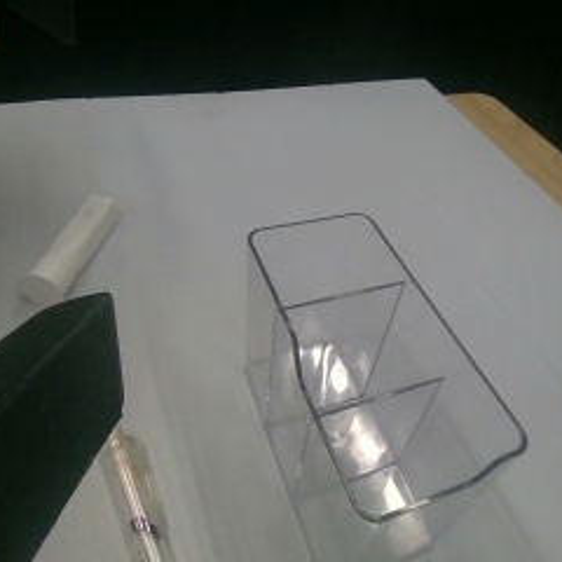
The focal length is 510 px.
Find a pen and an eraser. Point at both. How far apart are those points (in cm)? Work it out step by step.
Pen: at (129, 471), depth ≈ 24.6 cm
Eraser: at (48, 282), depth ≈ 29.8 cm
Difference across the image ≈ 11.3 cm
Depth difference = 29.8 - 24.6 = 5.2 cm
Distance = sqrt(difference across the image^2 + depth difference^2) = sqrt(11.3^2 + 5.2^2) = 12.4 cm
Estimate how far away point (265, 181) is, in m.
0.430
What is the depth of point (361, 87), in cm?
57.7
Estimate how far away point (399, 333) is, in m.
0.233
